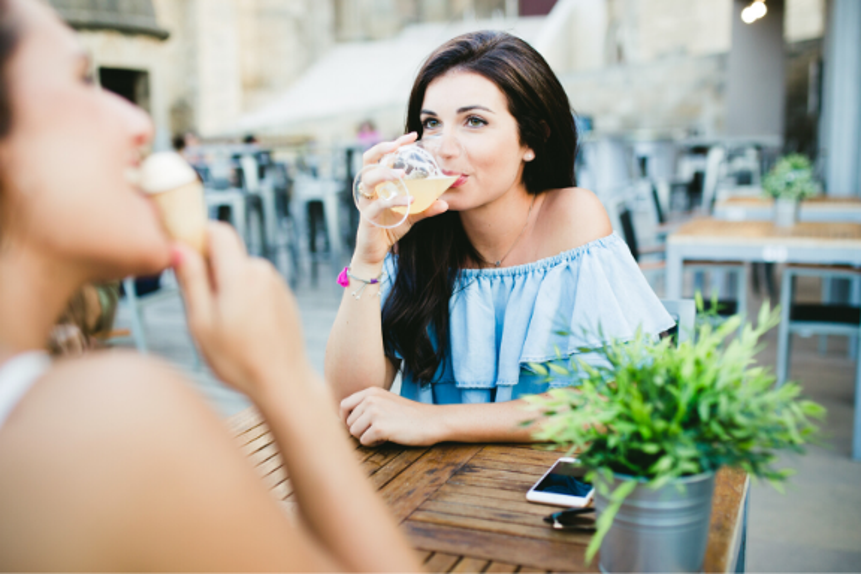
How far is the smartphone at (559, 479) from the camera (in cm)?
100.5
